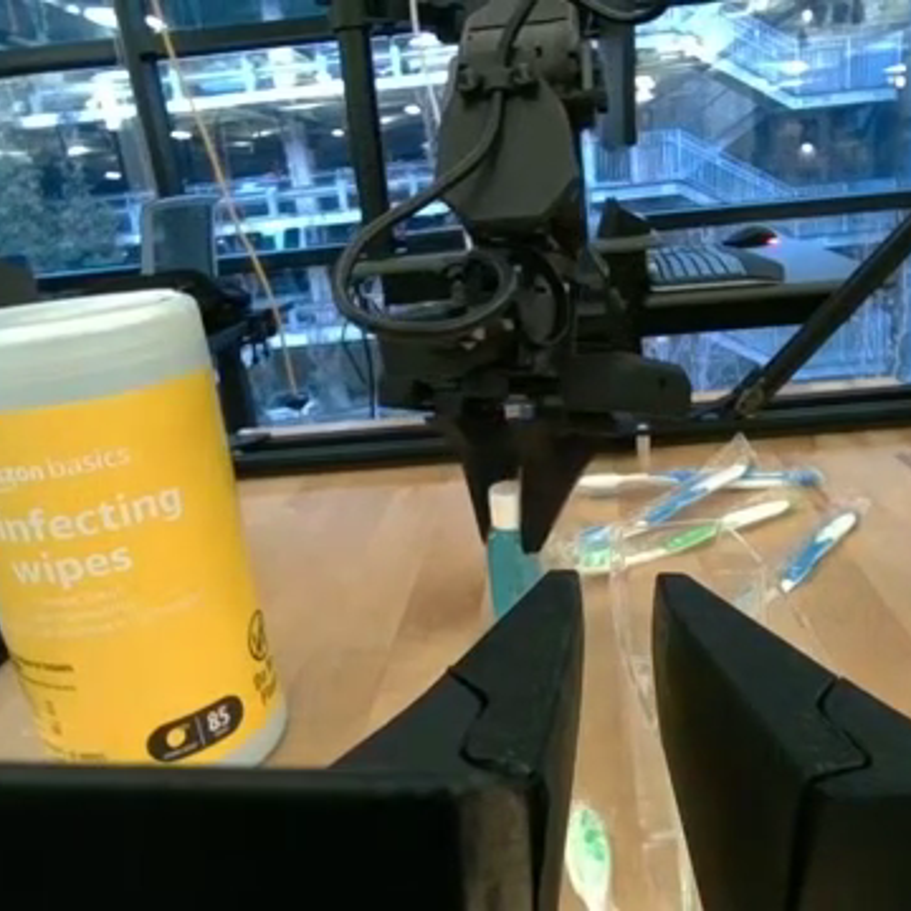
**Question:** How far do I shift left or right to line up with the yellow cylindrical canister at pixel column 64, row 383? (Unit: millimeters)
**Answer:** Left: 180 mm.

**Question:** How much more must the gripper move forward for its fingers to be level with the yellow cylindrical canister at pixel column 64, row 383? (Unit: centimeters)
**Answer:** 18.7 cm.

